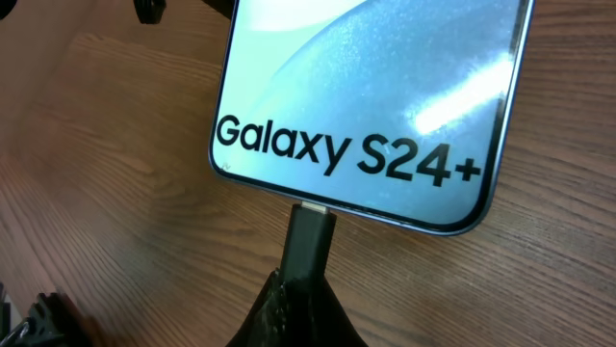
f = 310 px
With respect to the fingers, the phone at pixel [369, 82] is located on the right.
